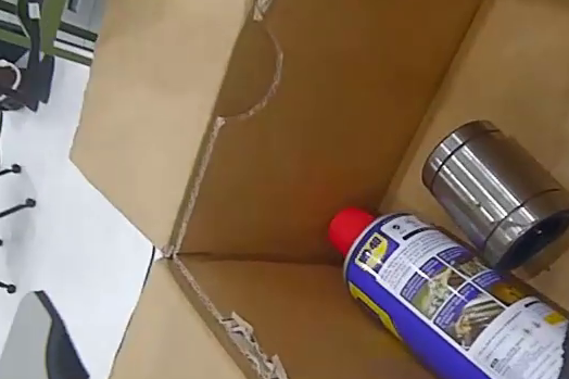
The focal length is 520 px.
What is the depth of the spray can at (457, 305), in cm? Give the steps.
Actual size ≈ 6.0 cm
Edges: (414, 354), (491, 269)
Size in pixels = √((491 − 414)² + (354 − 269)²) = 115 px
Depth = focal length × actual size / size in pixels = 520 × 6.0 / 115 = 27.1 cm
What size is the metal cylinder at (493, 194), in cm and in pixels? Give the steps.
Actual size ≈ 8.2 cm
Edges: (441, 141), (545, 246)
Size in pixels = √((545 − 441)² + (246 − 141)²) = 148 px
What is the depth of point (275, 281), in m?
0.313
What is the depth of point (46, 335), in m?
0.099
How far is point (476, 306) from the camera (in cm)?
25.9
